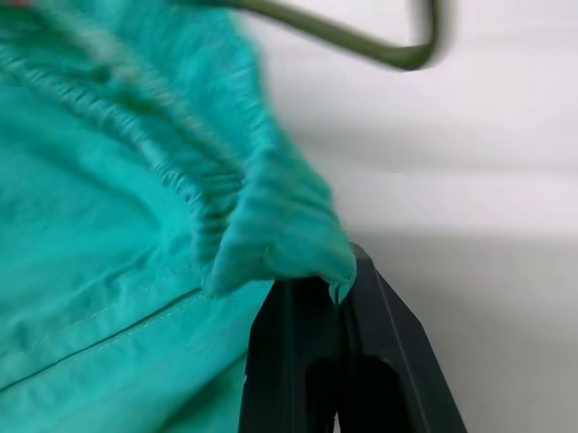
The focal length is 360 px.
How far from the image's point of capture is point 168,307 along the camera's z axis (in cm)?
9.8

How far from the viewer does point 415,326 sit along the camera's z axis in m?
0.065

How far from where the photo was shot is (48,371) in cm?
10.2

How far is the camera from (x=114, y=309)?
0.334 ft

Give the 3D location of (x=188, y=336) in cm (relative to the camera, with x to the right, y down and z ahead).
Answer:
(-2.5, 3.2, 9.4)

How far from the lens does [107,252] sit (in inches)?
4.30

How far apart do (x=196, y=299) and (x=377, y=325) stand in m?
0.052

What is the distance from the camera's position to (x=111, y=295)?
0.341 ft

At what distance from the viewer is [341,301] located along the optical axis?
68 millimetres

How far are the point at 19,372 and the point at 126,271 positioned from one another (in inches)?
1.68

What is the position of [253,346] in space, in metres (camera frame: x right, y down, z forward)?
(-0.005, 0.023, 0.062)

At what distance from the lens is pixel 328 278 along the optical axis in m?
0.069

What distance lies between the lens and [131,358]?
0.096 metres

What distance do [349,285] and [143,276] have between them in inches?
2.50

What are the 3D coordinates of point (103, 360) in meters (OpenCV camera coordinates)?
(-0.050, 0.040, 0.098)
